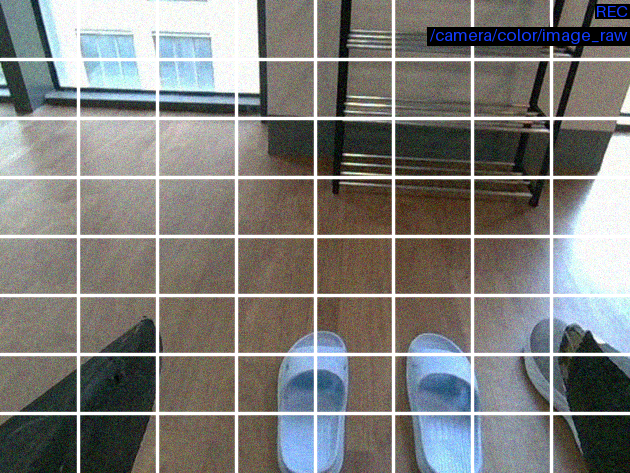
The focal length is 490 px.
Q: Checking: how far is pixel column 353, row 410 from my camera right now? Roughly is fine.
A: Approximately 70 cm
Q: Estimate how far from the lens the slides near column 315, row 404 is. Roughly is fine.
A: Approximately 67 cm
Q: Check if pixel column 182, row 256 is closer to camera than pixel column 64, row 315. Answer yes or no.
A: No
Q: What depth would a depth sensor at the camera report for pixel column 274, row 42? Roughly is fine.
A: Approximately 123 cm
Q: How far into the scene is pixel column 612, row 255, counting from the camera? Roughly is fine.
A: Approximately 101 cm
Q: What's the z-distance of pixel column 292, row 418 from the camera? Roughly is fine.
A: Approximately 65 cm
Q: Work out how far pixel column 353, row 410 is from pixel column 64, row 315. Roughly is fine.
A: Approximately 52 cm
